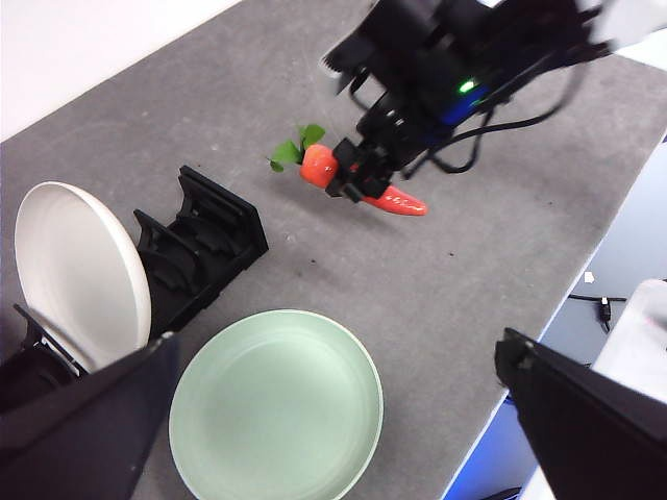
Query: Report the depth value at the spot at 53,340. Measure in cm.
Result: 48.4 centimetres
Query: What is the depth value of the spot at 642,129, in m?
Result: 0.669 metres
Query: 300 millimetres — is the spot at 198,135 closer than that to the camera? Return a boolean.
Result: false
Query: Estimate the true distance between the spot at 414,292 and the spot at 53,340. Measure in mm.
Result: 381 millimetres
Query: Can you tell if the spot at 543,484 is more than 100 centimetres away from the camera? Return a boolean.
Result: false
